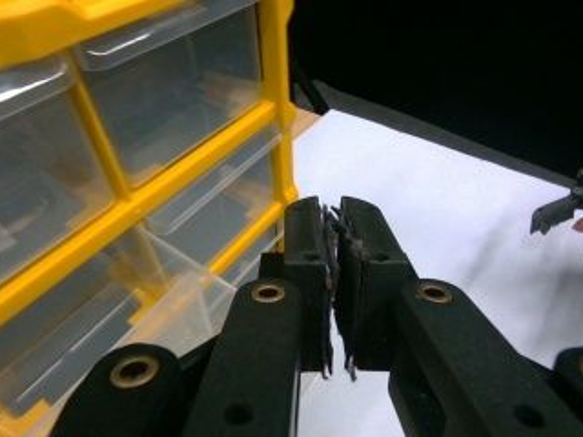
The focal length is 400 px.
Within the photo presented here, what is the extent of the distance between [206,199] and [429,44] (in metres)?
1.07

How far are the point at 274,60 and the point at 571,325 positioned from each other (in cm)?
37.4

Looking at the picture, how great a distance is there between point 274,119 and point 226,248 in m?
0.10

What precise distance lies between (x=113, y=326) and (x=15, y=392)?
0.06m

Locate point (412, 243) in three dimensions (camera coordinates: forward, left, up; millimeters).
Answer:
(459, -141, -29)

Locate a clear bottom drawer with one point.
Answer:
(152, 308)

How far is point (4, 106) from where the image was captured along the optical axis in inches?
5.38

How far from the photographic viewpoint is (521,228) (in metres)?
0.47

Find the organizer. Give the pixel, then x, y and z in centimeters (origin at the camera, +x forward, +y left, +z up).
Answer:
(113, 195), at (20.2, 9.1, 1.2)

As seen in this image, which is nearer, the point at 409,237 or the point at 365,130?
the point at 409,237

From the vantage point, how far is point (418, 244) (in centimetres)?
45.7

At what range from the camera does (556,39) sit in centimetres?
91.7

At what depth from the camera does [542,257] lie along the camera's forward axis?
17.31 inches

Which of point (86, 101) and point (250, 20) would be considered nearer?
point (86, 101)

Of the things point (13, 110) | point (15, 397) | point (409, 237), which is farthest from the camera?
point (409, 237)

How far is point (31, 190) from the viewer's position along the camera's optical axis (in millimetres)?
168

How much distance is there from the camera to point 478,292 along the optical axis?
412 millimetres

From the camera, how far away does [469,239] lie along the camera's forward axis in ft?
1.51

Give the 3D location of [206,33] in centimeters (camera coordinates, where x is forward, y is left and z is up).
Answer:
(20.8, 4.5, 9.8)
